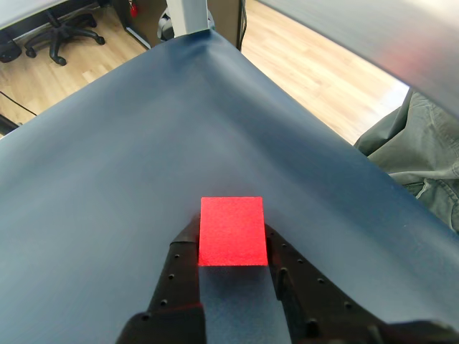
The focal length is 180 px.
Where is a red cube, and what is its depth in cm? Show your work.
Position in the image: (231, 230)
Edge pixels: (199, 231), (265, 231)
Size in pixels = 265 - 199 = 66 px
Real size ≈ 4.2 cm
Distance = focal length · real size / size in pixels = 180 · 4.2 / 66 = 11.5 cm
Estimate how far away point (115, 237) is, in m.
0.141
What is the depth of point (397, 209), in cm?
14.8
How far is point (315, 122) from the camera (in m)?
0.181
